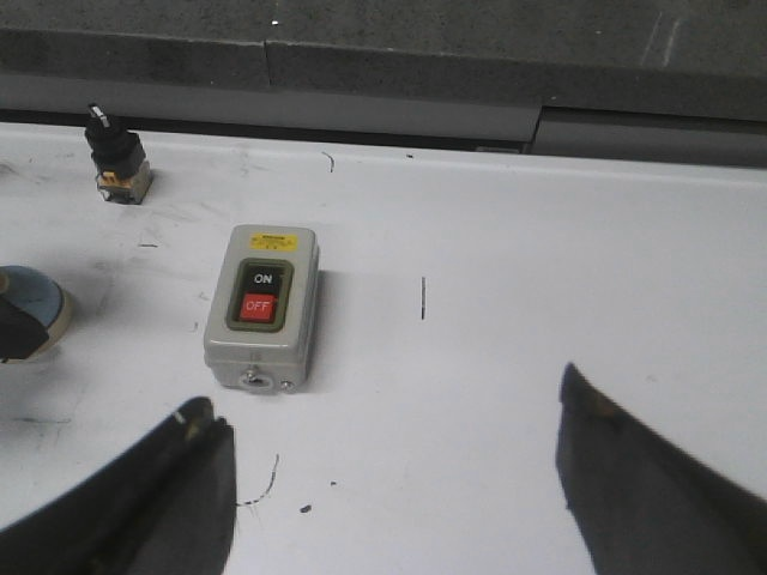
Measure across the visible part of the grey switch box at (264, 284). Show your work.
Real size ~ 10.5 cm
Endpoints: (250, 390), (273, 227)
Size in the image = sqrt((273 - 250)**2 + (390 - 227)**2) = 165 px
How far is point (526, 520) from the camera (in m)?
0.325
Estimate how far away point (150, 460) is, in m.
0.087
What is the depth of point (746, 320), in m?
0.417
